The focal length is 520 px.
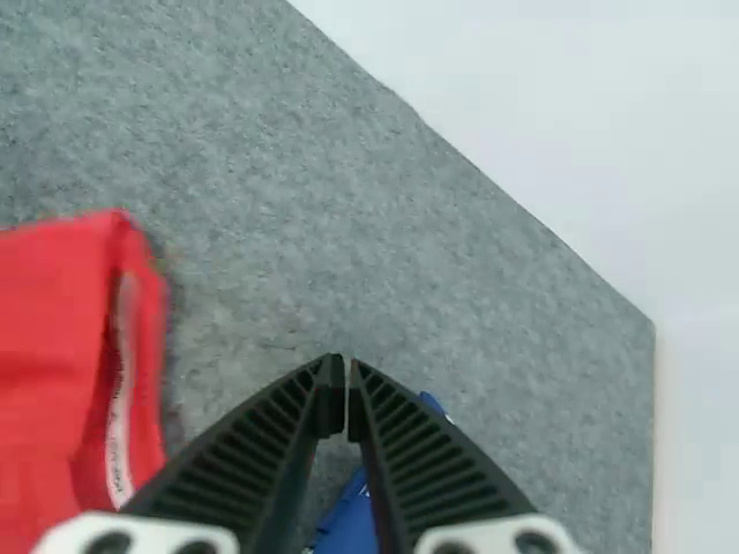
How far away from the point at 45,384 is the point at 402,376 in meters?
0.218

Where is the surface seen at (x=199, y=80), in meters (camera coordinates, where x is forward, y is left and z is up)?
(0.352, 0.122, 0.133)

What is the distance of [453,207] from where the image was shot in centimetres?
46.0

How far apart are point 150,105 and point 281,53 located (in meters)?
0.119

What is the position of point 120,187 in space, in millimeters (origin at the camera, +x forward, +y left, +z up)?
(301, 150, 52)

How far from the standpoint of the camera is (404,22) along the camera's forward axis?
1.347 ft

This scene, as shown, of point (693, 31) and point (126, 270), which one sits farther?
point (693, 31)

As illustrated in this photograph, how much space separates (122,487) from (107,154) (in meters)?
0.183

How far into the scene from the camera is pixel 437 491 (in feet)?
0.284

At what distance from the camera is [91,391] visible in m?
0.249

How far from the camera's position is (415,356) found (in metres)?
0.388

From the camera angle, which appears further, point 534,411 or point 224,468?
point 534,411

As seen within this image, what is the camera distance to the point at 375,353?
1.207ft

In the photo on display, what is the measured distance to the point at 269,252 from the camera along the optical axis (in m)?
0.344

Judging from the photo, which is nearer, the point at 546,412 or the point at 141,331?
the point at 141,331

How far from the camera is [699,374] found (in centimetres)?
54.9

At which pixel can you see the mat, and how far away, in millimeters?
(625,334), 556 millimeters

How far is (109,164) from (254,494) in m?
0.275
